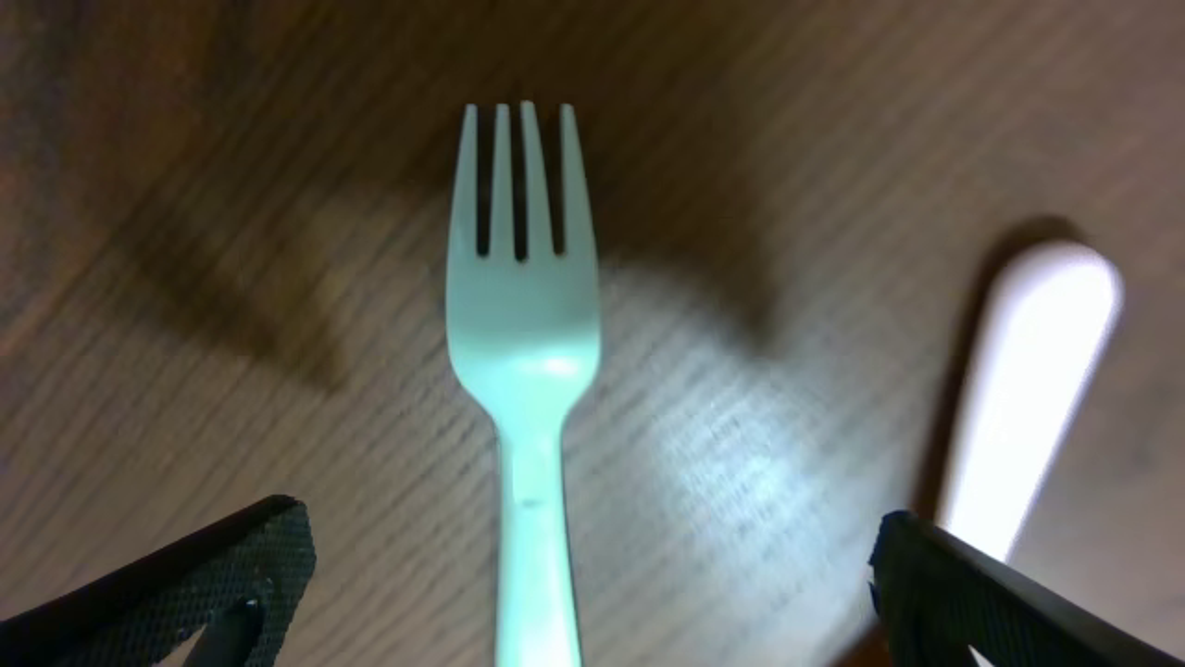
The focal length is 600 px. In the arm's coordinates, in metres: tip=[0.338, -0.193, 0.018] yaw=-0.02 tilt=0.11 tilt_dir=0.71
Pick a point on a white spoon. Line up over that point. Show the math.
White spoon: pixel (1056, 297)
Spot straight below the gripper: (575, 453)
Error right in the picture ~ 0.087 m
Error up in the picture ~ 0.035 m
Picture right, in the arm's axes = (cos(yaw), sin(yaw)) = (cos(-0.02), sin(-0.02)) = (1.000, -0.020)
Picture up, in the arm's axes = (-sin(yaw), cos(yaw)) = (0.020, 1.000)
Move = error right * picture right + error up * picture up = 0.087 * (1.000, -0.020) + 0.035 * (0.020, 1.000) = (0.088, 0.033) m
New position = tip + move = (0.338, -0.193) + (0.088, 0.033) = (0.426, -0.160) m
Distance to move = sqrt(0.088**2 + 0.033**2) = 0.094 m
Already lined up (within 0.02 m)? 0.094 >= 0.02, so no
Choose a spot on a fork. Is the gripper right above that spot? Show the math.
Fork: pixel (521, 302)
Spot straight below the gripper: (575, 453)
Error right in the picture ~ -0.010 m
Error up in the picture ~ 0.036 m
Picture right, in the arm's axes = (cos(yaw), sin(yaw)) = (cos(-0.02), sin(-0.02)) = (1.000, -0.020)
Picture up, in the arm's axes = (-sin(yaw), cos(yaw)) = (0.020, 1.000)
Move = error right * picture right + error up * picture up = -0.010 * (1.000, -0.020) + 0.036 * (0.020, 1.000) = (-0.009, 0.036) m
New position = tip + move = (0.338, -0.193) + (-0.009, 0.036) = (0.329, -0.157) m
Distance to move = sqrt((-0.009)**2 + 0.036**2) = 0.037 m
Lined up (within 0.02 m)? 0.037 >= 0.02, so no
